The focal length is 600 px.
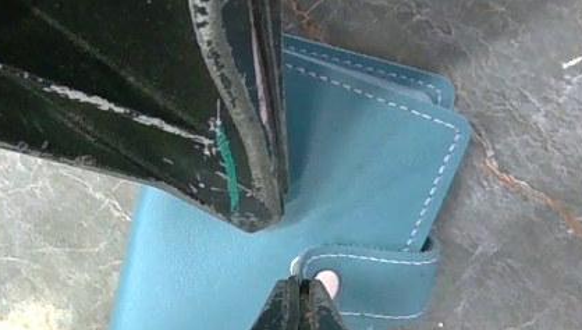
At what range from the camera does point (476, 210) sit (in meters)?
0.168

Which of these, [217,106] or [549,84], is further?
[549,84]

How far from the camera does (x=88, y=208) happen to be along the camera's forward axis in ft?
0.592

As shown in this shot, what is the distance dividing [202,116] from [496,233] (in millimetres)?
96

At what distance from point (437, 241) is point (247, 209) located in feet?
0.177

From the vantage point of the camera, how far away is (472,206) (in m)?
0.168

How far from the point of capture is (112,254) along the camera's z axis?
0.183m

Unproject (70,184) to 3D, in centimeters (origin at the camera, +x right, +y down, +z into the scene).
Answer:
(-6.5, 0.6, 18.0)

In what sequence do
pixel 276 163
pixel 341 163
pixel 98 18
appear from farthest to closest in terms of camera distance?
pixel 341 163, pixel 276 163, pixel 98 18

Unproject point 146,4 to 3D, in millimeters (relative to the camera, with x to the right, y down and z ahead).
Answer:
(-23, -25, 98)

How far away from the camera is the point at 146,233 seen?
0.162 metres

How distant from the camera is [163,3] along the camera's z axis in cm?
9.7

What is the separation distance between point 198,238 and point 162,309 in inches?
0.93

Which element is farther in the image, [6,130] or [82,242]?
[82,242]

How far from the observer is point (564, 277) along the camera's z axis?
16.9cm

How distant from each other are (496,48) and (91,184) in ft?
0.392

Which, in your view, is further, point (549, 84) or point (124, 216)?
point (124, 216)

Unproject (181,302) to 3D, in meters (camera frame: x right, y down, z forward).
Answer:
(-0.030, 0.038, 0.164)

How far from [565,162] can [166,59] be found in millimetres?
113

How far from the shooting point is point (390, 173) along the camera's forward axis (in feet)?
0.495

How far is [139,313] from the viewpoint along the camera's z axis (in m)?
0.166

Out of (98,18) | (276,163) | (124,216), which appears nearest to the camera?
(98,18)
